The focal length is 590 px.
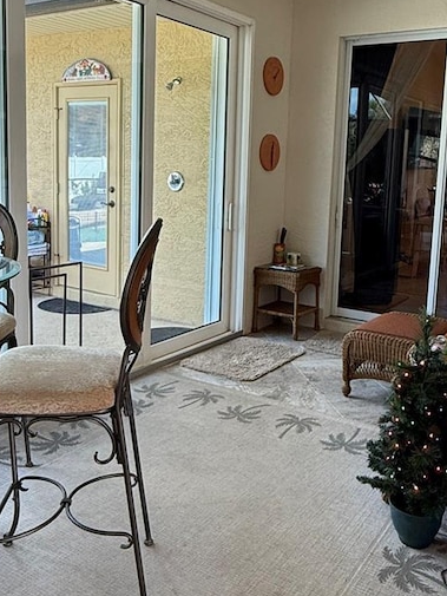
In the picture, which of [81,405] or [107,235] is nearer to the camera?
[81,405]

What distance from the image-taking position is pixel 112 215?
5.17m

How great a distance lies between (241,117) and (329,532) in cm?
323

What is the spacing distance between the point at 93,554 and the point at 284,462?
1.04 m

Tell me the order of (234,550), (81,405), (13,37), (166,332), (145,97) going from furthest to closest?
1. (166,332)
2. (145,97)
3. (13,37)
4. (234,550)
5. (81,405)

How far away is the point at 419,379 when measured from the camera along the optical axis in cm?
217

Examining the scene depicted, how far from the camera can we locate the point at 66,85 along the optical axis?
5154mm

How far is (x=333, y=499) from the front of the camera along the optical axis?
2596mm

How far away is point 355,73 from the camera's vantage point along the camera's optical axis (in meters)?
4.96

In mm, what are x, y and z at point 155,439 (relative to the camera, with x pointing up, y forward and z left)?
(-703, 3069, 343)

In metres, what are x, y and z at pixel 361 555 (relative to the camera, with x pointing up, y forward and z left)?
(-0.92, 2.24, -0.50)

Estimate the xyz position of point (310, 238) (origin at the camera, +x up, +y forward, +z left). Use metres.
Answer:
(0.53, 5.24, -0.78)

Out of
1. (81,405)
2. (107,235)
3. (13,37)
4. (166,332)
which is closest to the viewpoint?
(81,405)

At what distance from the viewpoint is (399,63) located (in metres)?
4.75

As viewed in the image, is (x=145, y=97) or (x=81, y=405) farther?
(x=145, y=97)

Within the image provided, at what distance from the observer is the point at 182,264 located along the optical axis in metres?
4.82

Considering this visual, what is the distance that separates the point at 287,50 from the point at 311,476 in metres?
3.68

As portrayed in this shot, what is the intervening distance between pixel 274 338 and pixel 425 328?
267 cm

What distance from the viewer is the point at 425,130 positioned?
15.4 feet

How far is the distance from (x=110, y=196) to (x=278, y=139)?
1543 millimetres

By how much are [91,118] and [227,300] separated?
1986mm

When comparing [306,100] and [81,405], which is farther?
[306,100]

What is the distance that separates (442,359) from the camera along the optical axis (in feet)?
7.73
